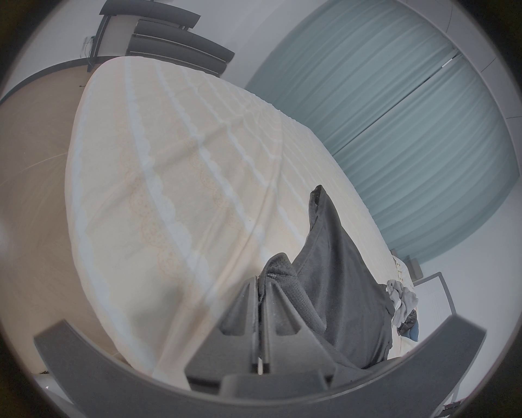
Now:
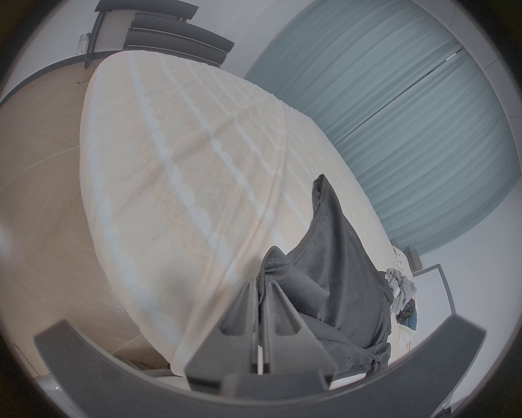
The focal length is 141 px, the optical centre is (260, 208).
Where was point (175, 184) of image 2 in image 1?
[154, 197]
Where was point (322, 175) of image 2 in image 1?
[320, 186]
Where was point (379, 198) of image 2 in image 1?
[379, 208]
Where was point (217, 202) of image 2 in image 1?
[200, 217]
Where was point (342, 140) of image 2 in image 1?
[341, 150]
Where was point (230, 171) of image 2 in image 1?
[218, 182]
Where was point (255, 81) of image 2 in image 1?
[255, 91]
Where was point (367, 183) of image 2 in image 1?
[366, 193]
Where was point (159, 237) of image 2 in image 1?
[133, 255]
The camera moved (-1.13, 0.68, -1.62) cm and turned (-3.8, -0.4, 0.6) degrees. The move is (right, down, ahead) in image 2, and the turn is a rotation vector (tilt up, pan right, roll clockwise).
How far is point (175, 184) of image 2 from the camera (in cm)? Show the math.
Match in image 1: (154, 197)
Lens distortion: too large to triangulate
Depth ~ 12.4 cm
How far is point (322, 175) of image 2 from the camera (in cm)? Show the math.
Match in image 1: (320, 186)
Lens distortion: small
With the camera's turn undone = (320, 186) rotated by (3.8, 0.4, -0.6) degrees = (322, 176)
Parallax in y = 176 - 175 = 1 px, too small to triangulate
Depth ~ 32.5 cm
